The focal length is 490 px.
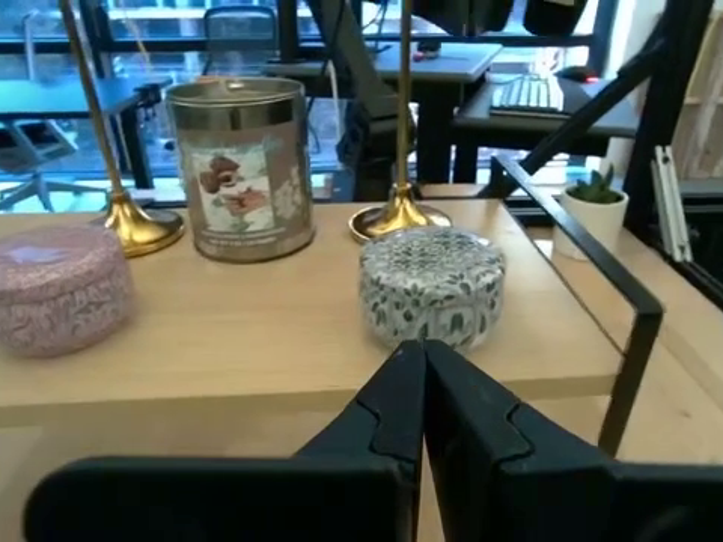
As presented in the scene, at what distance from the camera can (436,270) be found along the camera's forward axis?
19.3 centimetres

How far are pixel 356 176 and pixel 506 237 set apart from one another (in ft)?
1.18

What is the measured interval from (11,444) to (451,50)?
1204 millimetres

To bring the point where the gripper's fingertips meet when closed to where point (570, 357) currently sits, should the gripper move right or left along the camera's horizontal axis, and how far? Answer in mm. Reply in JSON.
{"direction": "right", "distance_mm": 76}

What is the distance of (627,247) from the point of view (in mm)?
626

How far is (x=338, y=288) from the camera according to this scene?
0.26 m

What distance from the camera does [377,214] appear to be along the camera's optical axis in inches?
12.74

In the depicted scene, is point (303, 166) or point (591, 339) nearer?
point (591, 339)

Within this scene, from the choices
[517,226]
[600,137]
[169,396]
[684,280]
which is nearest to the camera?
[169,396]

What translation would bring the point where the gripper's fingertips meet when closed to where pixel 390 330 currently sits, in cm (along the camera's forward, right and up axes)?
(8.8, -0.1, -0.4)

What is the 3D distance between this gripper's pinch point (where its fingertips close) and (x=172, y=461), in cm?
7.8

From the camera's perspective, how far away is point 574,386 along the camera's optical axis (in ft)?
0.64

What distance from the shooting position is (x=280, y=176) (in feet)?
0.88

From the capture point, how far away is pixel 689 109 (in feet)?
10.17

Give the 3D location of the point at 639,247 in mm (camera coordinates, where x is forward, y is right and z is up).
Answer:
(625, 363, 31)

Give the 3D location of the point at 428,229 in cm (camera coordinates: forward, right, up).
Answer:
(22.5, 3.1, 1.9)

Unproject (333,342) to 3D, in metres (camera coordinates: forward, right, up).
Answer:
(0.219, -0.012, -0.032)

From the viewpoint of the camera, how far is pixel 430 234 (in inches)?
8.66

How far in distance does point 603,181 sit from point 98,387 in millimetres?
575

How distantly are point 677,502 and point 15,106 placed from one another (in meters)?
2.35

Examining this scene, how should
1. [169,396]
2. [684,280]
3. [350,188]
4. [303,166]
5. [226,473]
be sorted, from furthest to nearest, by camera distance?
[350,188] → [684,280] → [303,166] → [169,396] → [226,473]

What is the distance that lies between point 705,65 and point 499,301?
3708mm

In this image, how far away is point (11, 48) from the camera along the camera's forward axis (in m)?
3.11

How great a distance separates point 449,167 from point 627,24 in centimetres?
287.3

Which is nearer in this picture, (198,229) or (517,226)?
(198,229)

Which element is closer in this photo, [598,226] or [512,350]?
[512,350]

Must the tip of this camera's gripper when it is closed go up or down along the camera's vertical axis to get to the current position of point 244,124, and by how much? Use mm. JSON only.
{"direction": "up", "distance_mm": 94}
